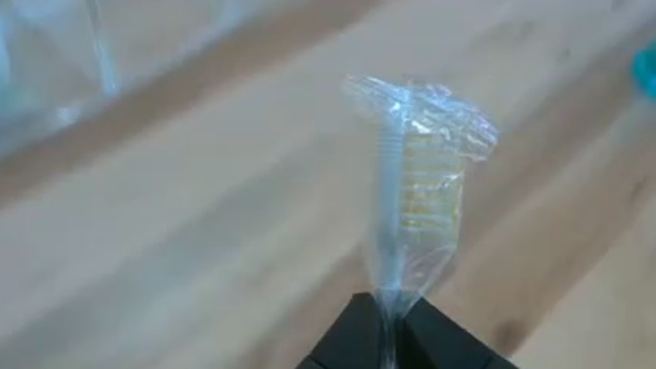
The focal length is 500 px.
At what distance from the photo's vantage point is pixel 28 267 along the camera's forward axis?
188 mm

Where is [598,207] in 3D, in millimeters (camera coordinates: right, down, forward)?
(144, 12, 260)

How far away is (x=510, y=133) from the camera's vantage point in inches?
10.51

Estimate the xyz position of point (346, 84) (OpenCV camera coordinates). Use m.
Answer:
(0.010, -0.050, 0.256)

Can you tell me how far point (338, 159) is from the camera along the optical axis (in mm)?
237

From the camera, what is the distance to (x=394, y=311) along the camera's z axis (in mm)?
95

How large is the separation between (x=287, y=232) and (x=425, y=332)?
139mm

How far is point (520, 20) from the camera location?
12.05 inches

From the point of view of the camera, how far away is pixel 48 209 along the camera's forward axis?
19.9 cm

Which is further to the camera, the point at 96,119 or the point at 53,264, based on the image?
the point at 96,119

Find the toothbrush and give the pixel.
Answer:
(415, 167)

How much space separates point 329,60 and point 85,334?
0.549 feet

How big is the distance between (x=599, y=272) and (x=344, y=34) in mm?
179

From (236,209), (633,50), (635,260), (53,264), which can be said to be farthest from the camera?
(633,50)

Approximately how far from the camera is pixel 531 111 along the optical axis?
277mm

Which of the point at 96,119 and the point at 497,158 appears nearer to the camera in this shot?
the point at 96,119

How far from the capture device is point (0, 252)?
0.618 ft

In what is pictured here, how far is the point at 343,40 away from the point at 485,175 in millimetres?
102
